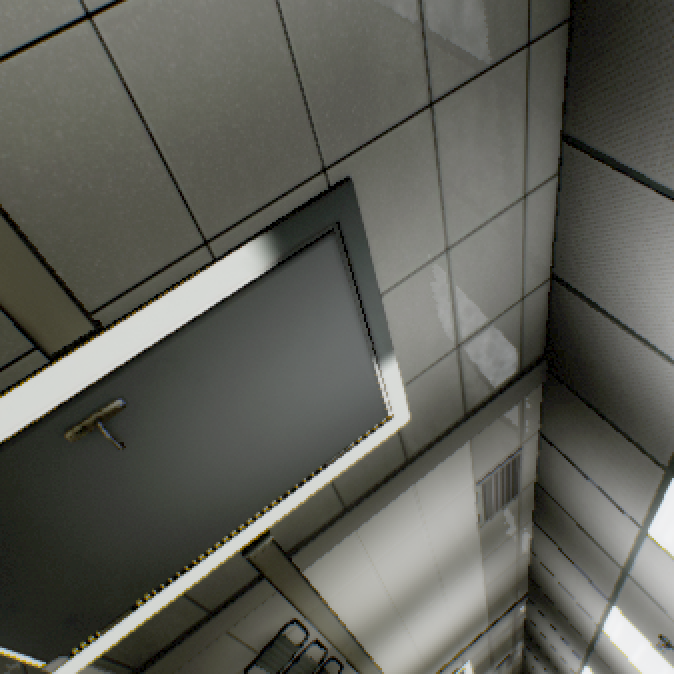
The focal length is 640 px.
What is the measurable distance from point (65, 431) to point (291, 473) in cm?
137

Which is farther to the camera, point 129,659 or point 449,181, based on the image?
point 129,659

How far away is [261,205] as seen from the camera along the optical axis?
2.15m

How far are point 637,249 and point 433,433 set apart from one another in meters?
1.75

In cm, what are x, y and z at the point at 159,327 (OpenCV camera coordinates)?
(-61, -4, 221)

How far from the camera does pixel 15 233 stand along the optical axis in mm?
1670

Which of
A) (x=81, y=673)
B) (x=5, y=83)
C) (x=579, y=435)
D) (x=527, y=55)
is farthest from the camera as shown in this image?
(x=579, y=435)

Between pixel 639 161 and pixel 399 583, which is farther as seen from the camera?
pixel 399 583

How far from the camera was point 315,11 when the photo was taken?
1.79 meters

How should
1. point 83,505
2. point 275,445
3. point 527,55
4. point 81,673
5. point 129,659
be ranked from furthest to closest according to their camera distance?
1. point 129,659
2. point 81,673
3. point 275,445
4. point 83,505
5. point 527,55

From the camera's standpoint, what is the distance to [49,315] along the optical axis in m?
1.90

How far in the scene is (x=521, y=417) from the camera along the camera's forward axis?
192 inches

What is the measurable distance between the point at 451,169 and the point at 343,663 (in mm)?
5071

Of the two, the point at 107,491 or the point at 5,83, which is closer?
the point at 5,83

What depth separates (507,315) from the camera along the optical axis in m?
3.72

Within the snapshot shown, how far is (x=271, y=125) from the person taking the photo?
6.45ft

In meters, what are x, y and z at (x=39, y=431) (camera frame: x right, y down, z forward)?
(-1.02, 0.31, 2.22)

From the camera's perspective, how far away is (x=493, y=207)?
9.68 feet

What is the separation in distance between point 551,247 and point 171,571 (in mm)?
2611

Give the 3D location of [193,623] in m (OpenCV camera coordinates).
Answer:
(-0.83, 1.62, 3.86)

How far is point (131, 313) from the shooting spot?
2.12 m

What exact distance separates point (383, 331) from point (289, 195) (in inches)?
40.6

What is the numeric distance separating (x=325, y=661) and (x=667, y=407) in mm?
3772
